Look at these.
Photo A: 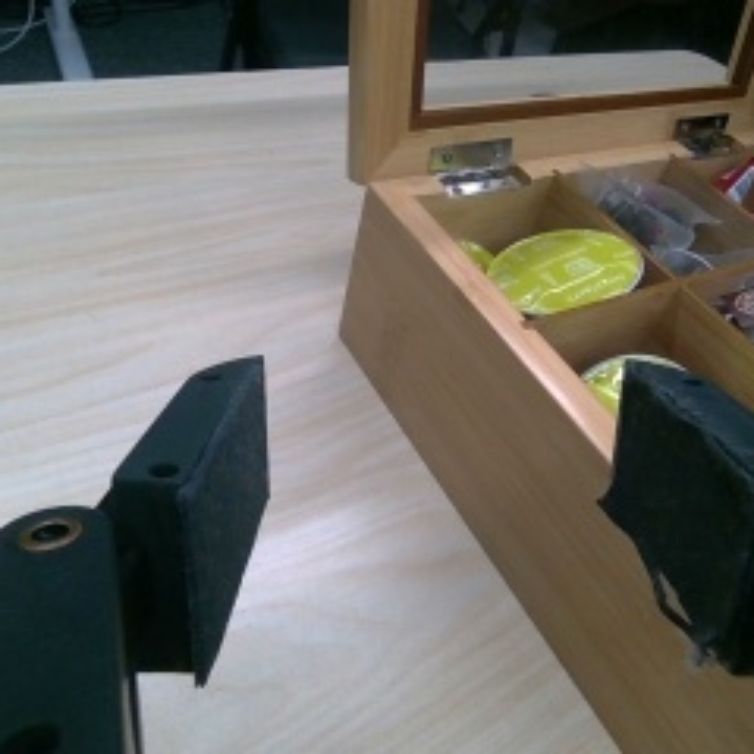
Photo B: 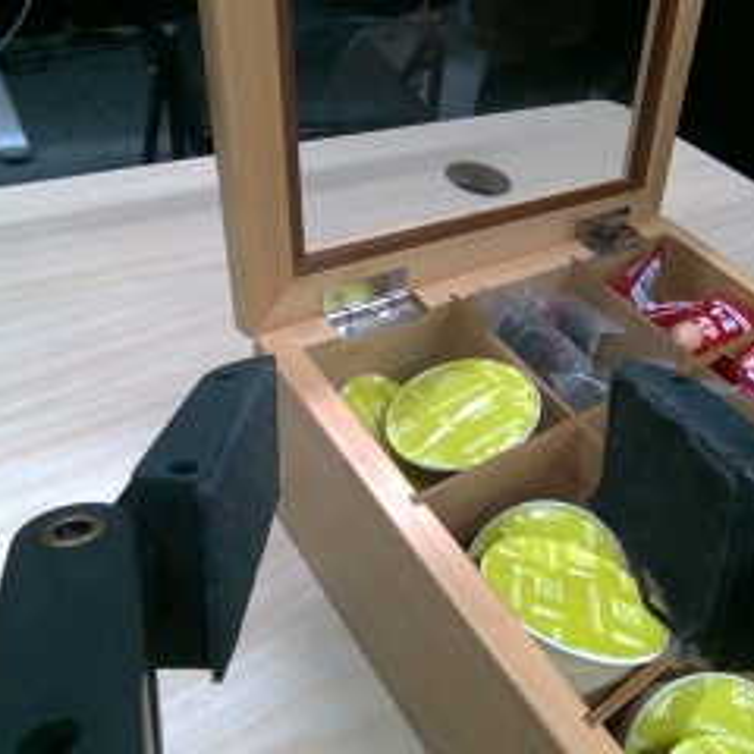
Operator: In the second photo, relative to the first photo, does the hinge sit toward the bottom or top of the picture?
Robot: Bottom.
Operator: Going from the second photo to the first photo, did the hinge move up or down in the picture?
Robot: Up.
